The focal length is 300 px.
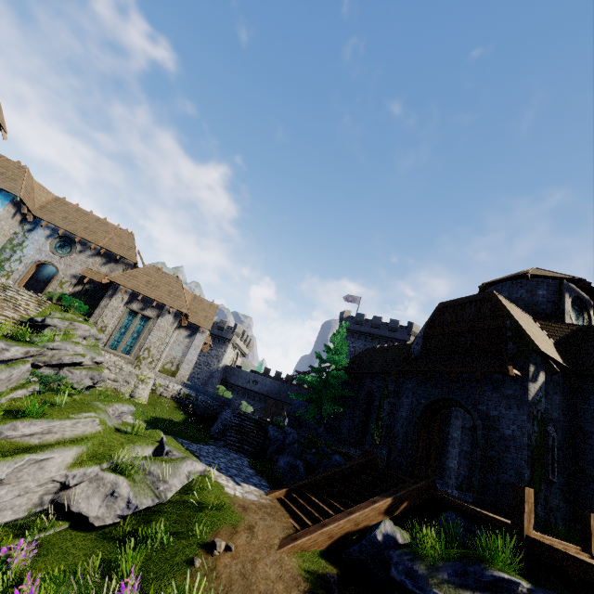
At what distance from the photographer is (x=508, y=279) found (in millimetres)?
17219

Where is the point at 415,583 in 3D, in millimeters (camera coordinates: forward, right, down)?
(6398, 2549, 6168)

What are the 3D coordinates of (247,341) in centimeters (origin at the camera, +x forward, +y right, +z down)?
(5500, -920, 816)

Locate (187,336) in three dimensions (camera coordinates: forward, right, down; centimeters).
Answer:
(2905, -1067, 386)

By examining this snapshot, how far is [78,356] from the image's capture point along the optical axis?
16.8 metres

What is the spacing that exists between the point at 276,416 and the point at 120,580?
40.2m

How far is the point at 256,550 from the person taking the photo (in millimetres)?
7367

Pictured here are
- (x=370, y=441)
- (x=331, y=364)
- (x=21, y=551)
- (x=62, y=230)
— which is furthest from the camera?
(x=62, y=230)

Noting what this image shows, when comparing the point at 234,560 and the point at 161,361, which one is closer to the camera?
the point at 234,560

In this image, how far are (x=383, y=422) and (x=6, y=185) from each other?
33111mm

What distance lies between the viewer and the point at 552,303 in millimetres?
15500

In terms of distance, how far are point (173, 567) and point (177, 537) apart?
2.79 ft

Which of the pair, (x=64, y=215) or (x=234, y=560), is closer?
(x=234, y=560)

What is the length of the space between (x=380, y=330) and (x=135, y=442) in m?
38.5

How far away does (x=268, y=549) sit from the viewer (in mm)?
7500

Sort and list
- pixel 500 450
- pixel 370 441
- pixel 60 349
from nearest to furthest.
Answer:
1. pixel 500 450
2. pixel 60 349
3. pixel 370 441

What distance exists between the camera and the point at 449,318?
619 inches

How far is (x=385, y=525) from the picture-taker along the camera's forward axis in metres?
8.07

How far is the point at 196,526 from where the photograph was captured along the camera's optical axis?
7496 mm

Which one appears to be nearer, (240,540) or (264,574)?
(264,574)

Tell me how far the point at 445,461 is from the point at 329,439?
926 cm

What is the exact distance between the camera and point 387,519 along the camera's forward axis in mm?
8273

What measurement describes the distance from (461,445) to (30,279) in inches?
1587
